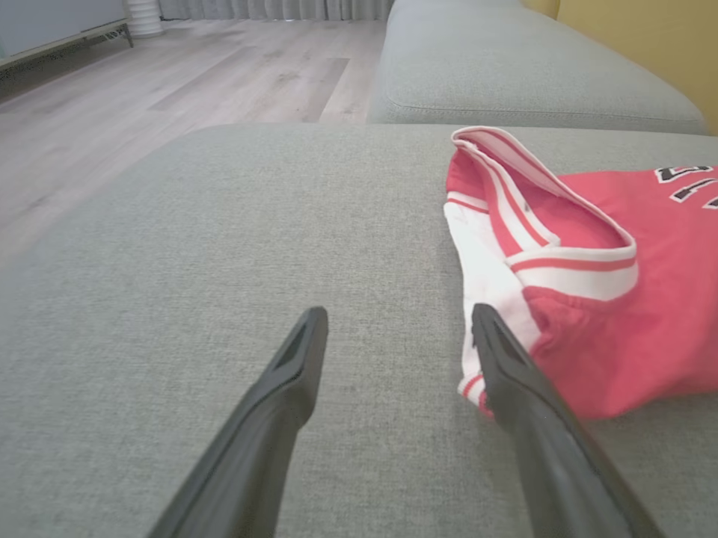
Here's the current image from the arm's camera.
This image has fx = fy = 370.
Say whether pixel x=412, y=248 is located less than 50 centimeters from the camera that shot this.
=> Yep
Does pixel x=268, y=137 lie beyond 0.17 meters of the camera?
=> Yep
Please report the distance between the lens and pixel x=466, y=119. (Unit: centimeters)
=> 54.5 centimeters
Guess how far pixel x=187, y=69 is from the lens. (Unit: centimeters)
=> 206.5 centimeters
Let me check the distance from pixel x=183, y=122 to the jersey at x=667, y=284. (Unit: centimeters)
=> 163.2 centimeters
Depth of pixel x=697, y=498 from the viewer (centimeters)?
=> 11.7 centimeters
